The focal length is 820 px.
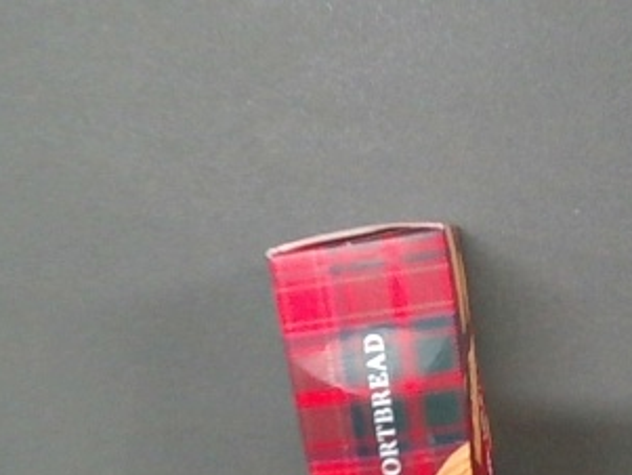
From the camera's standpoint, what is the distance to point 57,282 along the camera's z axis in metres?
0.30

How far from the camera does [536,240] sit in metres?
0.27

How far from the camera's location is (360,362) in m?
0.18

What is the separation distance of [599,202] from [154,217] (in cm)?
15.3

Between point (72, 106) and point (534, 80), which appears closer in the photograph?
point (534, 80)

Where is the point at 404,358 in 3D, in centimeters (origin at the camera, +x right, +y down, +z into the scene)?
(2.0, 2.7, 17.8)

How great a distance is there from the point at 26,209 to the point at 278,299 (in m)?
0.15

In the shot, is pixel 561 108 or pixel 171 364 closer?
pixel 561 108

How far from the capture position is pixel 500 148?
27.4 cm

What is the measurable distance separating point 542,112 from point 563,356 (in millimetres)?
83

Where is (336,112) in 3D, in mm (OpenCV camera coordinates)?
(8, -41, 284)

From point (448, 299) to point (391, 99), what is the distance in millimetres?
118

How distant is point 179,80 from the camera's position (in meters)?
0.29

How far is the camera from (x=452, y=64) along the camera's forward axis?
277mm

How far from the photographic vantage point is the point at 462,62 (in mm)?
277

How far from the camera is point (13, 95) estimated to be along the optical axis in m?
0.30

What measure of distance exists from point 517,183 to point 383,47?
64mm

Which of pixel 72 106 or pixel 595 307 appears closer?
pixel 595 307

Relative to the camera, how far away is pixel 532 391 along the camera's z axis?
27.2 cm

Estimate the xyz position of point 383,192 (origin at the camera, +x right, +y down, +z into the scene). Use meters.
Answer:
(0.023, -0.015, 0.282)

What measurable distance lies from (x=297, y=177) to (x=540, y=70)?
0.293ft
